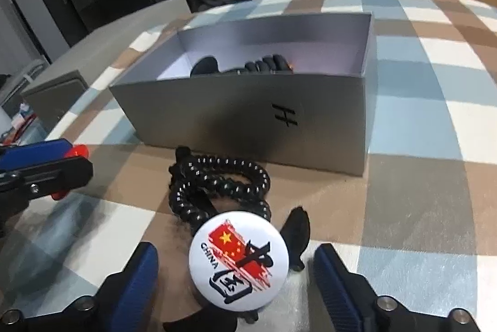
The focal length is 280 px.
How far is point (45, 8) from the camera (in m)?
1.908
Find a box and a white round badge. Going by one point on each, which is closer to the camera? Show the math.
Box: at (310, 116), depth ~ 13.2 cm
White round badge: at (238, 254), depth ~ 10.9 cm
Comparison: 10.9 < 13.2
Closer to the camera: white round badge
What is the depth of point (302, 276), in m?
0.121
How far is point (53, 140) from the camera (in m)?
0.165
